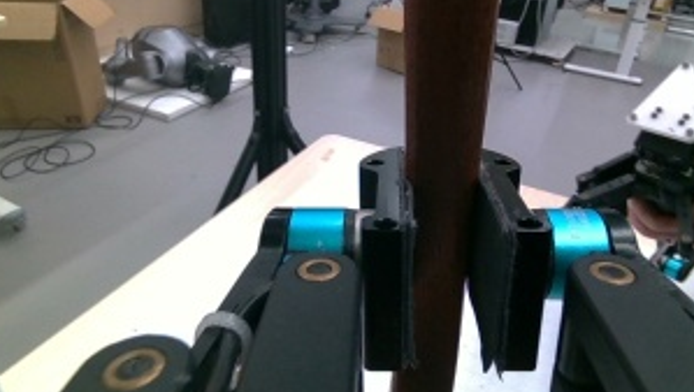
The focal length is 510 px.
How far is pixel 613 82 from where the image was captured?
319.1 cm

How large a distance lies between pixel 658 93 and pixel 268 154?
53.78 inches

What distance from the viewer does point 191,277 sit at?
55.1 cm

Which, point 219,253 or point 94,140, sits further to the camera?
point 94,140

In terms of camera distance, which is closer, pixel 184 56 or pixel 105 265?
pixel 105 265

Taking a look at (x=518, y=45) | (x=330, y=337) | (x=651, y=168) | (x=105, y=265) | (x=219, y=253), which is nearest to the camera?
(x=330, y=337)

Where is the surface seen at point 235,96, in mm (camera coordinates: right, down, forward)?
(-560, -509, 2584)

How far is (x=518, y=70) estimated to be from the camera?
329.2 centimetres

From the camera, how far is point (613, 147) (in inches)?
92.19

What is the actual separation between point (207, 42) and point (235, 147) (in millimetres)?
1500

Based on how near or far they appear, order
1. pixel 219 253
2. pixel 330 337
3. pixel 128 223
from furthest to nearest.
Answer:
1. pixel 128 223
2. pixel 219 253
3. pixel 330 337

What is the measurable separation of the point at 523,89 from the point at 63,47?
2.377 meters

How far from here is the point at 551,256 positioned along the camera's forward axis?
0.243 ft

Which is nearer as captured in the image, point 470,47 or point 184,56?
point 470,47

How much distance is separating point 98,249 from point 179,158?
575mm

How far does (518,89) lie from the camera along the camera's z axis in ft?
9.725

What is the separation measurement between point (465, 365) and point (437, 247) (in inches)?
16.06

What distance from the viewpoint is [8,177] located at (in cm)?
185.2

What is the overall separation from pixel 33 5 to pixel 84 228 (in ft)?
2.903

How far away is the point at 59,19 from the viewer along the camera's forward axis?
1.923 m

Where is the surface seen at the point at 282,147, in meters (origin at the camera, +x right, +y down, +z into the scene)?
(-0.207, -0.160, 1.652)

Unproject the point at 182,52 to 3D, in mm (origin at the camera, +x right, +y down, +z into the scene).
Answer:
(-804, -710, 2501)

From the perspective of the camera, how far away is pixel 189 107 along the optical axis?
2.400 metres
